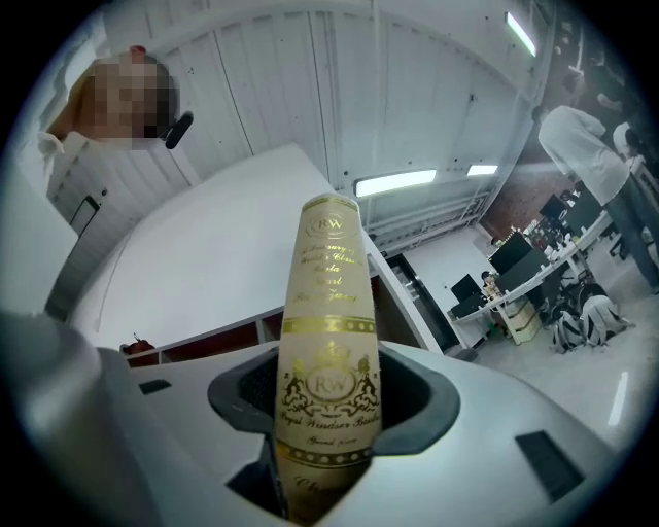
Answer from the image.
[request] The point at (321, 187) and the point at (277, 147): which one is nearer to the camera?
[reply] the point at (321, 187)
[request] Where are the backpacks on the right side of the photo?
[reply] The backpacks are on the floor next to the desk.
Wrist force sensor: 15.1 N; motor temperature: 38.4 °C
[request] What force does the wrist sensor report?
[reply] 15.1 N
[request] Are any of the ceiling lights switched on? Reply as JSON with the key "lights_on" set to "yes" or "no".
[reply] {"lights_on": "yes"}
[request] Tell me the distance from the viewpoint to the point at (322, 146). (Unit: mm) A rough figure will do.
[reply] 1400 mm
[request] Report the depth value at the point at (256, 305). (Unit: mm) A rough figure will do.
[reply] 432 mm
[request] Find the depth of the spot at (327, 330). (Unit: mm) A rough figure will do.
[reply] 69 mm
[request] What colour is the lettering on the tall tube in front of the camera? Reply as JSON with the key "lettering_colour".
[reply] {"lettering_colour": "gold"}
